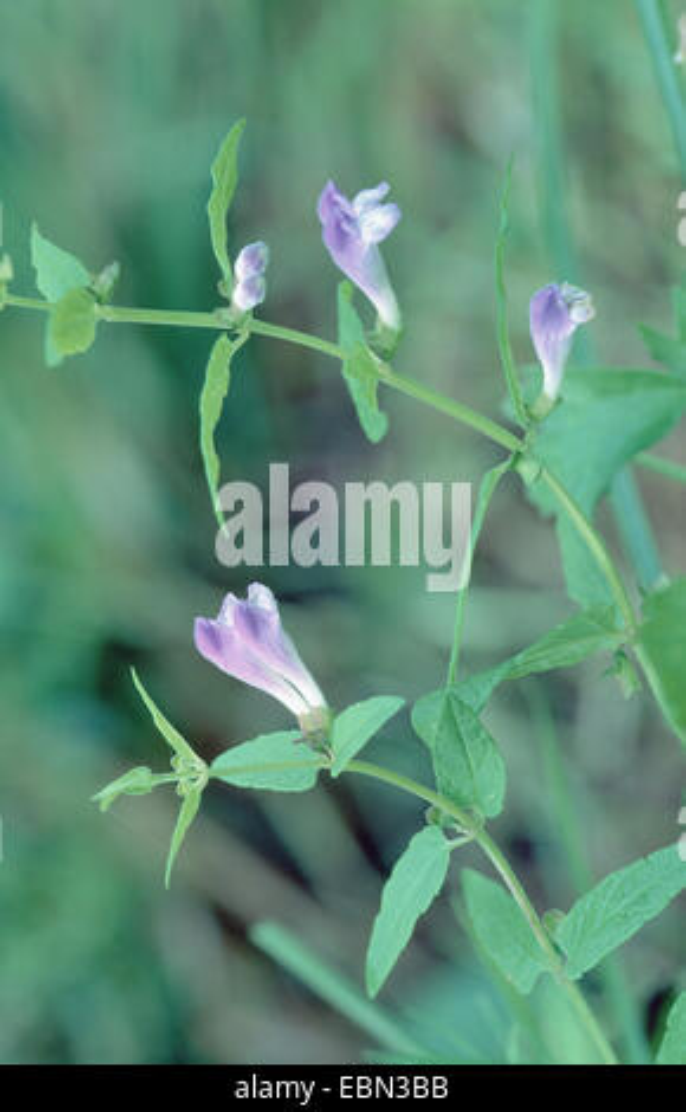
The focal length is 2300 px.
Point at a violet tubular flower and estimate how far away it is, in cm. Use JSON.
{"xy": [360, 242], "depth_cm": 30.2}
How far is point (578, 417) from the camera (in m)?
0.348
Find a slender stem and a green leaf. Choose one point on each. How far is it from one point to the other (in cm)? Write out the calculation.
Slender stem: at (507, 881), depth ≈ 28.3 cm
Green leaf: at (502, 306), depth ≈ 27.4 cm
Offset across the image ≈ 7.0 cm
Depth offset = 28.3 - 27.4 = 0.9 cm
Total distance = √(offset across the image² + depth offset²) = √(7.0² + 0.9²) = 7.1 cm
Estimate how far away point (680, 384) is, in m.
0.340
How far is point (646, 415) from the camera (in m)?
0.341
